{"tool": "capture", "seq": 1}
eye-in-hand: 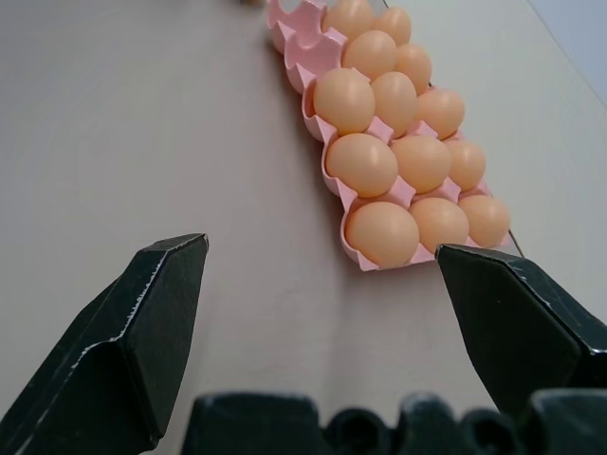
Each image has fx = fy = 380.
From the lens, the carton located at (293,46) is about 0.267 metres away.
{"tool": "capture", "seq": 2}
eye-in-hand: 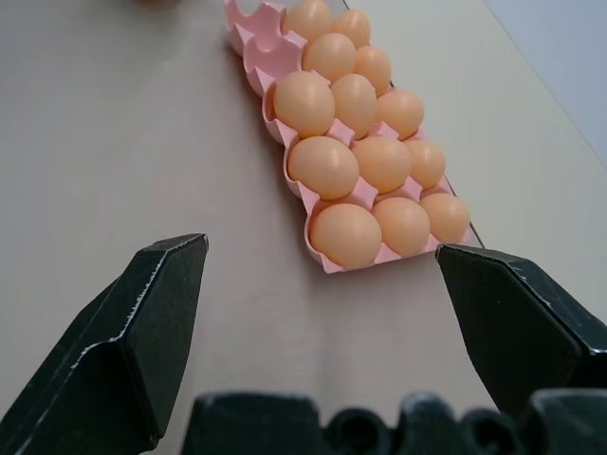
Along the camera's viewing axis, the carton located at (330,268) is 0.207 metres out.
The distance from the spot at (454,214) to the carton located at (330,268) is 0.107 metres.
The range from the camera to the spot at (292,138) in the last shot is 0.231 metres.
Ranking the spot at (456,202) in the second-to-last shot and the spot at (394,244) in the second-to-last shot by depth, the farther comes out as the spot at (456,202) in the second-to-last shot.
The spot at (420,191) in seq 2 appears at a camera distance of 0.265 metres.
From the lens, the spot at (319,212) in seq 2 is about 0.225 metres away.
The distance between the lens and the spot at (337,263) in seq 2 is 0.210 metres.
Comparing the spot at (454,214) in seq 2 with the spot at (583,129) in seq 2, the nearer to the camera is the spot at (454,214) in seq 2.
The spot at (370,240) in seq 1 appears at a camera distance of 0.207 metres.
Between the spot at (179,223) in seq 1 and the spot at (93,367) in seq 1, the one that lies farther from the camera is the spot at (179,223) in seq 1.
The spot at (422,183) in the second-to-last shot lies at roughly 0.245 metres from the camera.
